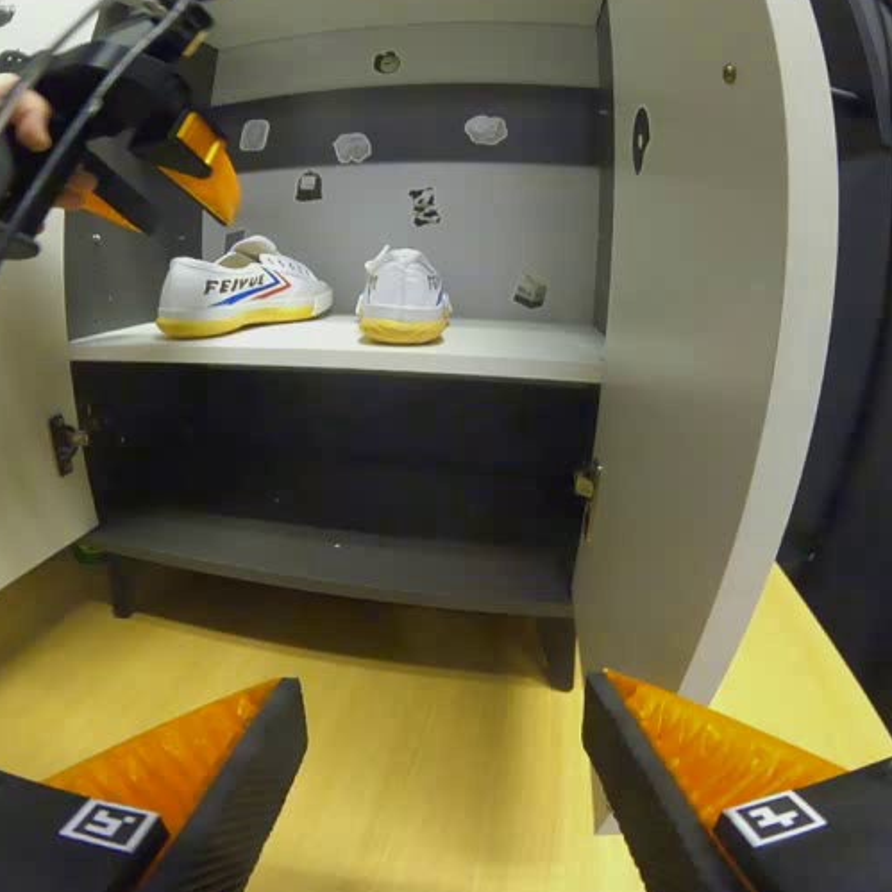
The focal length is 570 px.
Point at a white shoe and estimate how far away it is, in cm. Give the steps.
Location: (401, 304)
Edge pixels: (362, 293), (448, 299)
Apparent size = √((448 - 362)² + (299 - 293)²) = 86 px
Actual size ≈ 6.3 cm
Distance = focal length × actual size / apparent size = 570 × 6.3 / 86 = 41.8 cm
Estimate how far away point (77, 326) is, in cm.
45.9
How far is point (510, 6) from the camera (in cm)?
47.9
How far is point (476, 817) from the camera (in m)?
0.329
